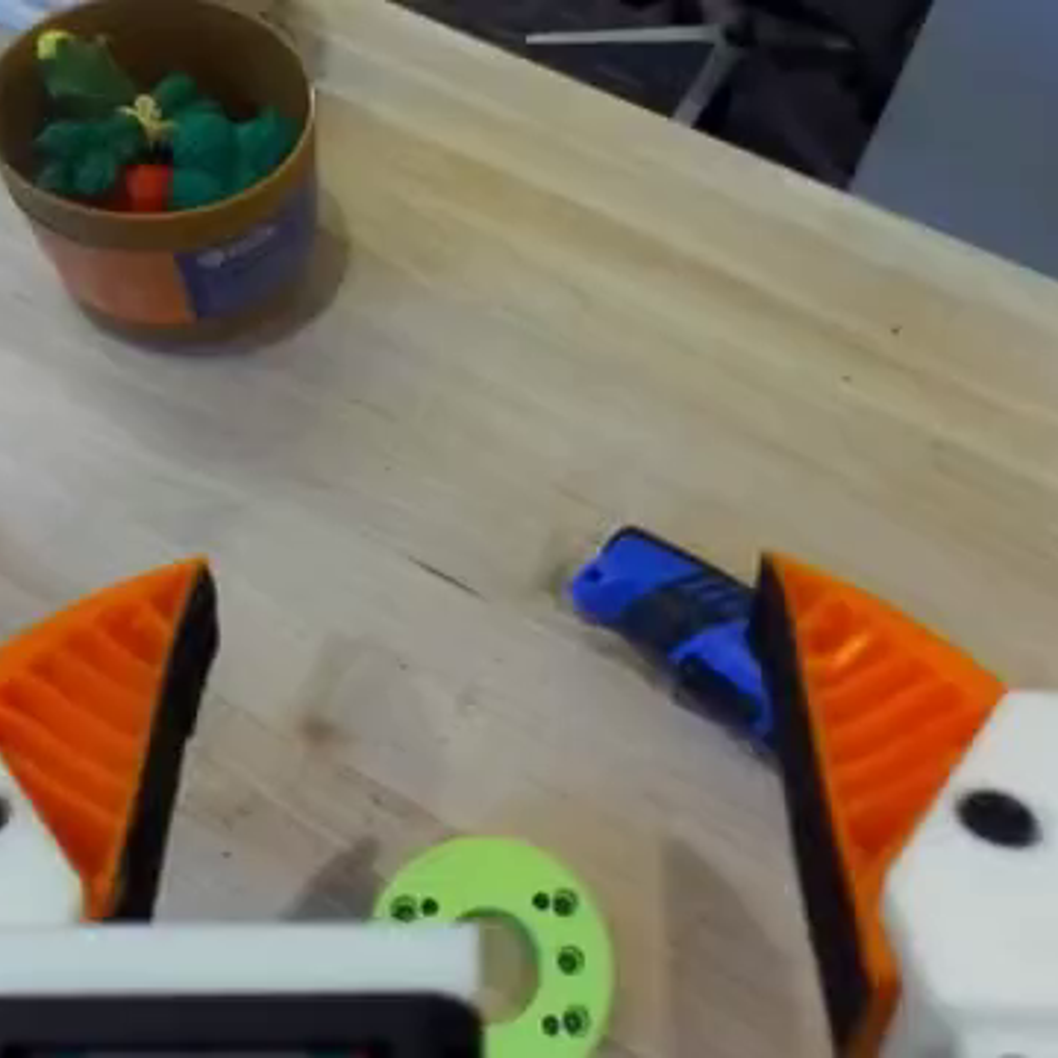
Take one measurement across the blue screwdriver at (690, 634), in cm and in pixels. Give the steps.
True span ≈ 4.6 cm
Edge pixels: (662, 670), (733, 581)
Span in the image = √((733 − 662)² + (670 − 581)²) = 114 px
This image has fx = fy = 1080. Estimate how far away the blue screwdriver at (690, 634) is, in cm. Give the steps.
Distance = focal length × true span / span in the image = 1080 × 4.6 / 114 = 43.6 cm
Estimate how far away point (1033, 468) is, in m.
0.52
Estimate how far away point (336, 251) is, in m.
0.55
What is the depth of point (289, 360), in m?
0.51
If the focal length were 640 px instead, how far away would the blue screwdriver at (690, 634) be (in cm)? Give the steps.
Distance = focal length × true span / span in the image = 640 × 4.6 / 114 = 25.8 cm
